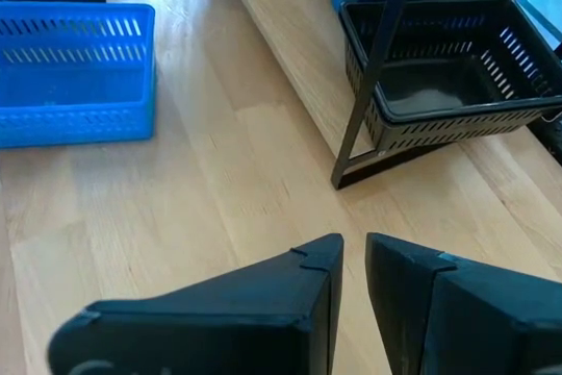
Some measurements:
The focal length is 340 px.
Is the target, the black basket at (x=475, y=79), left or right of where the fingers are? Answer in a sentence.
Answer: Relative to the gripper, the black basket at (x=475, y=79) is on the right.
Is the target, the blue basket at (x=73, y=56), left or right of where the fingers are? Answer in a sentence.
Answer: Relative to the gripper, the blue basket at (x=73, y=56) is on the left.
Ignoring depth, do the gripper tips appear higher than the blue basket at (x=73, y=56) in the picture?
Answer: No.
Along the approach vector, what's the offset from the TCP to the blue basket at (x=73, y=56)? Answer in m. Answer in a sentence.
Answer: The forward offset of the blue basket at (x=73, y=56) from the gripper's fingertips along the approach axis is 0.248 m.
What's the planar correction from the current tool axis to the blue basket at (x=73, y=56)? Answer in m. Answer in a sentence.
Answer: In gripper coordinates, pointing the fingers straight at the blue basket at (x=73, y=56) calls for a shift of 0.253 m left and 0.068 m up.
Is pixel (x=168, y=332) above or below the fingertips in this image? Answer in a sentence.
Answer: Pixel (x=168, y=332) appears below the fingertips in the image.
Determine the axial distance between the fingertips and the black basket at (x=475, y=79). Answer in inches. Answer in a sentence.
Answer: Along where the gripper points, the separation between its tips and the black basket at (x=475, y=79) is 9.3 in.
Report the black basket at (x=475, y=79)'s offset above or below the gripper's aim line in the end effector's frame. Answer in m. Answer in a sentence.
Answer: For the arm to point straight at the black basket at (x=475, y=79), its up/down shift in the gripper's own frame is 0.047 m up.
